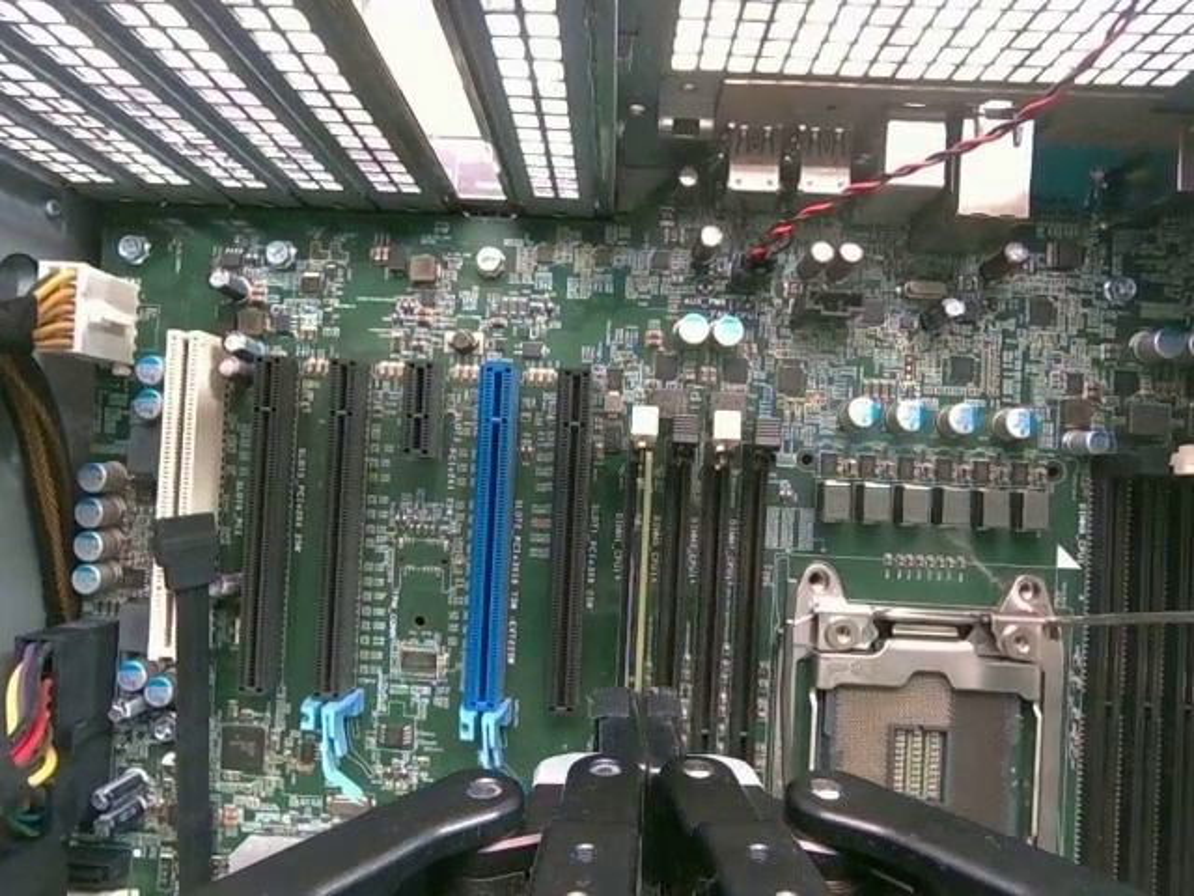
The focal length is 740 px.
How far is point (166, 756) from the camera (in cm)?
20.1
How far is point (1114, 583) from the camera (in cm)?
19.2
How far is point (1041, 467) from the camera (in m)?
0.197
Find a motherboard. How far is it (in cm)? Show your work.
Position in the image: (519, 467)
Opposite edges: (120, 551), (1090, 551)
Span in the image = 1090 - 120 = 970 px
True span ≈ 26.6 cm
Distance from the camera = focal length * true span / span in the image = 740 * 26.6 / 970 = 20.3 cm
